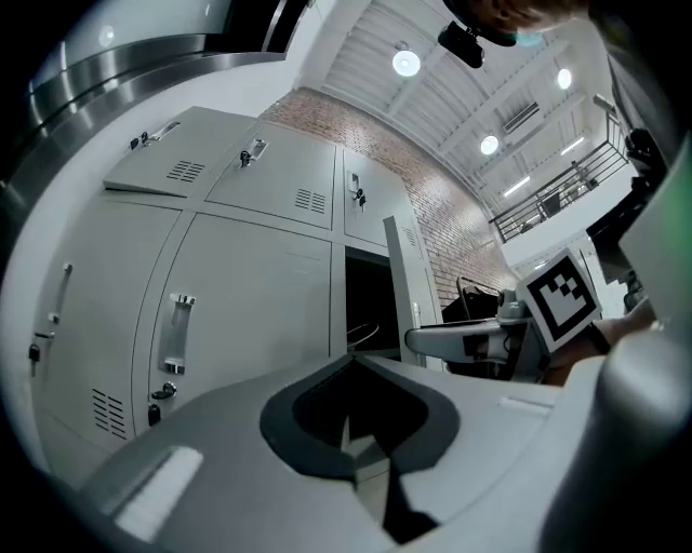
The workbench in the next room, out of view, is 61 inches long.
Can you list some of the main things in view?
Grey lockers, keys, gripper, ceiling lights, brick wall, railing
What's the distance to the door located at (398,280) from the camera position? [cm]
Roughly 21.0 centimetres.
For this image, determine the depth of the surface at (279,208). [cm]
Roughly 30.8 centimetres.
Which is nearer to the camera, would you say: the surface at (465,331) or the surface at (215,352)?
The surface at (465,331).
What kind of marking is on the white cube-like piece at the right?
A black and white square fiducial marker
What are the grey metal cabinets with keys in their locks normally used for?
Storing belongings securely
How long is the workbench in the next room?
61 inches
